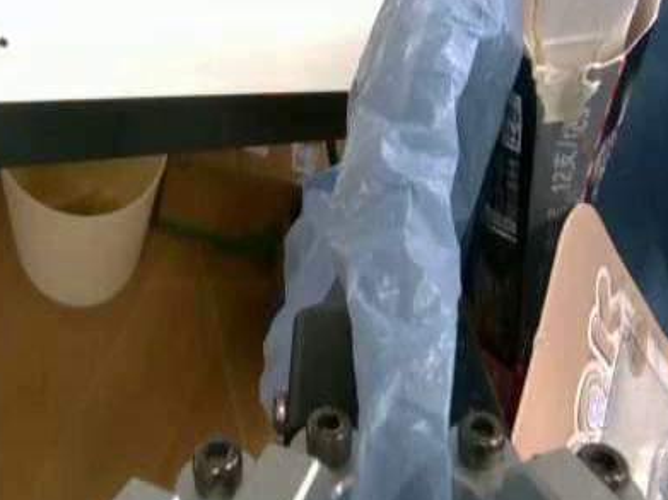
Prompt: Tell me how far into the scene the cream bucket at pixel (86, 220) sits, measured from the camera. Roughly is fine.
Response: 71 cm

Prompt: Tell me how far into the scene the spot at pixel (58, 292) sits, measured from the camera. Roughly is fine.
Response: 85 cm

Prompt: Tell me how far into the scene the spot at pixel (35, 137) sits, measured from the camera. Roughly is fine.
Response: 17 cm

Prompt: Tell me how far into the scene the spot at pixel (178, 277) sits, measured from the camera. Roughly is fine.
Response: 97 cm

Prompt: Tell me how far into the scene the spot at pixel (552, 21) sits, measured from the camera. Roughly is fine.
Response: 10 cm

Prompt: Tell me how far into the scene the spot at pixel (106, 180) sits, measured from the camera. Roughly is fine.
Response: 91 cm

